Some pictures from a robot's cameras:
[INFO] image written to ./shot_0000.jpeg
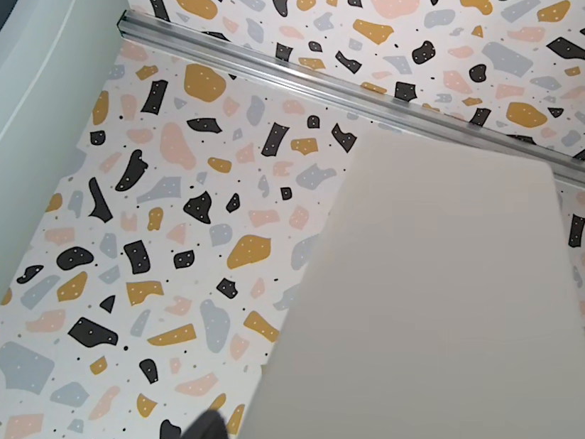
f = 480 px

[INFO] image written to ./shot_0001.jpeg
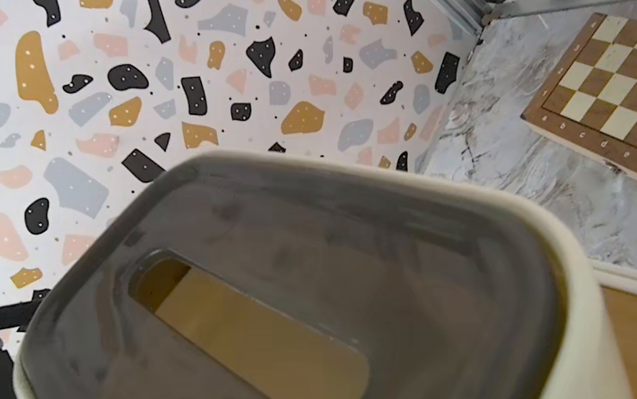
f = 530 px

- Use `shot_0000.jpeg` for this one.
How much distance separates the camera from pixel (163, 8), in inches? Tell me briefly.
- That's 28.7 in.
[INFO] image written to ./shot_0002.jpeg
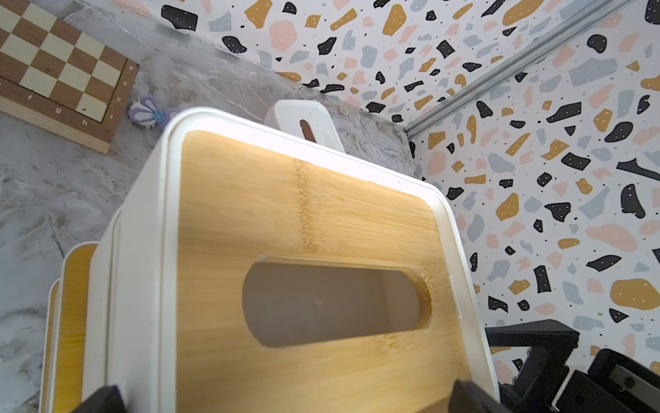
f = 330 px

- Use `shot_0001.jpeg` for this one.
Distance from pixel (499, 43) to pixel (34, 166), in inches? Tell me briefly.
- ~22.7 in
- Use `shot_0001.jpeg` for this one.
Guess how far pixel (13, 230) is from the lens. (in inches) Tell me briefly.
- Around 22.4 in.
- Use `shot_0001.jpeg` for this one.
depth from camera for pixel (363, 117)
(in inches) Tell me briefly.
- That's 29.3 in.
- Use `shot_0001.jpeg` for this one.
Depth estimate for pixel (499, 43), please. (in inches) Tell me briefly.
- Looks like 27.6 in.
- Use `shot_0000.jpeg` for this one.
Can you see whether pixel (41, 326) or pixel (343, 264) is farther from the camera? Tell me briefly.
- Pixel (41, 326) is deeper.
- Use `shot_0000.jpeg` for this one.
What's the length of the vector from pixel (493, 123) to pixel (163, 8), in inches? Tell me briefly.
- Roughly 20.4 in.
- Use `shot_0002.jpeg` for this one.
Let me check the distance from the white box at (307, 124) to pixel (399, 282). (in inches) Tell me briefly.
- Roughly 14.8 in in a straight line.
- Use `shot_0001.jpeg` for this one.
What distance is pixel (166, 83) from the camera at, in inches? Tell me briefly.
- The camera is 24.4 in from pixel (166, 83).
